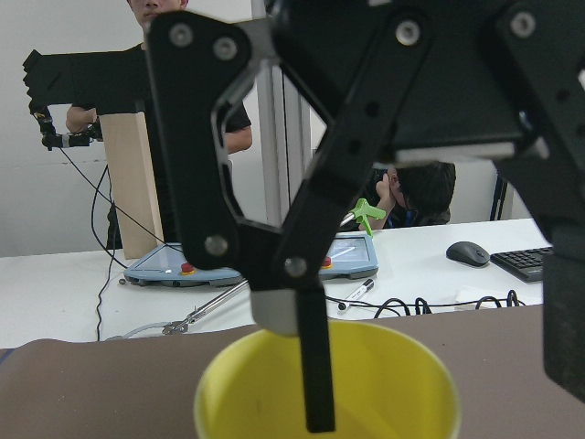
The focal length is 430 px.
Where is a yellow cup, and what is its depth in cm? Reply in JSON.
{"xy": [395, 392], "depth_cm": 14.6}
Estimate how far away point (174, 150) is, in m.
0.11
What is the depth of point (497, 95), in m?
0.11
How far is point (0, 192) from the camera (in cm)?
240.9
